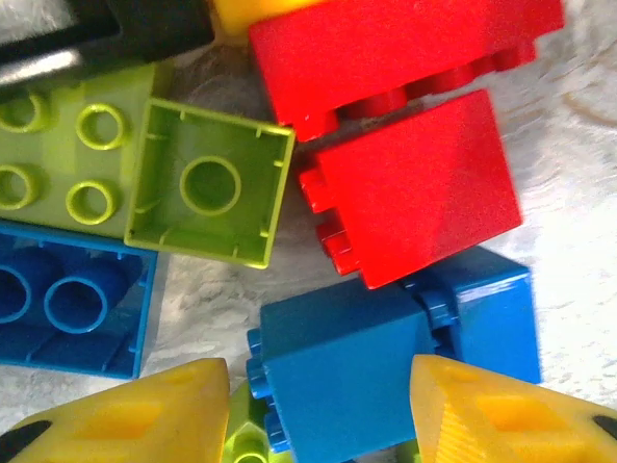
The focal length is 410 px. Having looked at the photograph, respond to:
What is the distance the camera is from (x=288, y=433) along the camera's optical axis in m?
0.094

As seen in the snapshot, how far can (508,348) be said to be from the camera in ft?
0.317

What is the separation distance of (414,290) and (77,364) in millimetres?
82

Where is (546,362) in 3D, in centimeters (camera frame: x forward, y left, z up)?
(13.7, -8.1, -4.4)

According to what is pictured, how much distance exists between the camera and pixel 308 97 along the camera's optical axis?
3.15 inches

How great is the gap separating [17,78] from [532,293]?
114 mm

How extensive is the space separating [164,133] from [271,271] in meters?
0.048

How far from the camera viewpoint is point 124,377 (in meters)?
0.094

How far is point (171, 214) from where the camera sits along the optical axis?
9.4cm

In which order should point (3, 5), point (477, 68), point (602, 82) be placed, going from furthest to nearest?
point (602, 82) → point (477, 68) → point (3, 5)

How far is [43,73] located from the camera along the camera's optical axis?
0.236ft

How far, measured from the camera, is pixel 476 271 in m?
0.097

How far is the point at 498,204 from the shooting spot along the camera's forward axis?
0.293ft

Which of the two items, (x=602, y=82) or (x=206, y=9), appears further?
(x=602, y=82)

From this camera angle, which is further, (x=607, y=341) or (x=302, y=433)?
(x=607, y=341)

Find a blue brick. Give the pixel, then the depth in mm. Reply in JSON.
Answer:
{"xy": [359, 361], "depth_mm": 92}

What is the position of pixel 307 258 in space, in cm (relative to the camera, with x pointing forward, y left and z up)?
(11.9, 0.0, -0.8)

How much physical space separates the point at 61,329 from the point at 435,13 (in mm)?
111
